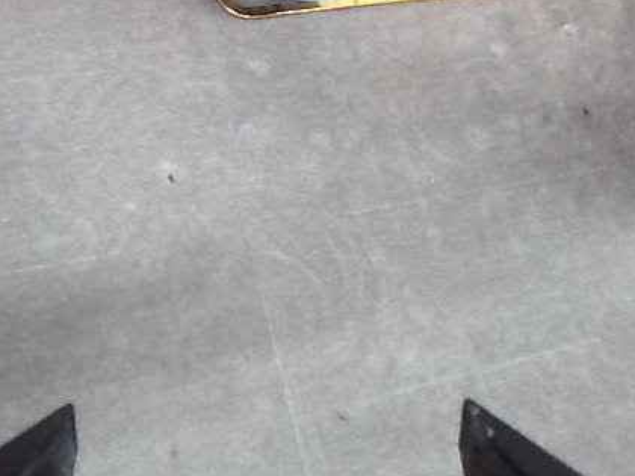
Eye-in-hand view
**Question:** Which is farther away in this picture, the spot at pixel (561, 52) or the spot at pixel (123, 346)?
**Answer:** The spot at pixel (561, 52), by depth.

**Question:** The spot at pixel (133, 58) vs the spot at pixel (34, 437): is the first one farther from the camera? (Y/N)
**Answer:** Y

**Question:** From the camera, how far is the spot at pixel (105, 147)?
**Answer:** About 28.5 centimeters.

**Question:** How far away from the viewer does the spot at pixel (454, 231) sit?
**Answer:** I'd say 32.3 centimeters.

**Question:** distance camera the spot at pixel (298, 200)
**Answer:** Roughly 30.5 centimeters from the viewpoint.

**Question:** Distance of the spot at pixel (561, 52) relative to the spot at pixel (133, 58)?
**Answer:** That's roughly 22.2 centimeters.

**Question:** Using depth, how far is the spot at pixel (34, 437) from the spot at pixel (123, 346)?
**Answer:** That's roughly 15.8 centimeters.

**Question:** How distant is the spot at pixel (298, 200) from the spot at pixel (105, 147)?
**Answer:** Around 8.6 centimeters.

